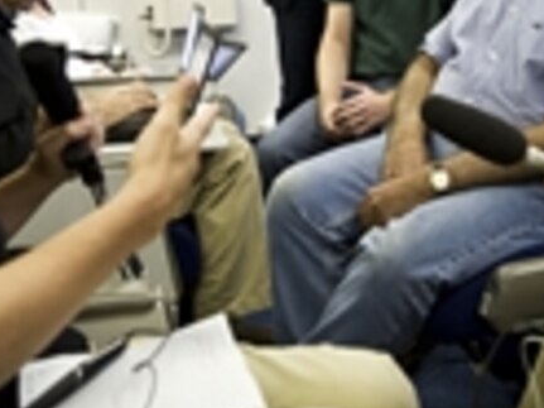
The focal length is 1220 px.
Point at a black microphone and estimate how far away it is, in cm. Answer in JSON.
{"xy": [63, 114], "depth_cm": 129.6}
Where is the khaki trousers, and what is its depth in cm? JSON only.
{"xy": [230, 230], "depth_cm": 201.4}
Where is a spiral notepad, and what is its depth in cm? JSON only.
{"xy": [126, 384], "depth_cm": 107.6}
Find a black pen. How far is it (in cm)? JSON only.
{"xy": [71, 382], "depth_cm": 105.7}
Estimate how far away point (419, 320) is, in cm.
152.1
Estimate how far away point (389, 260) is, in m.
1.528
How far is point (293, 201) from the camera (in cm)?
187.8
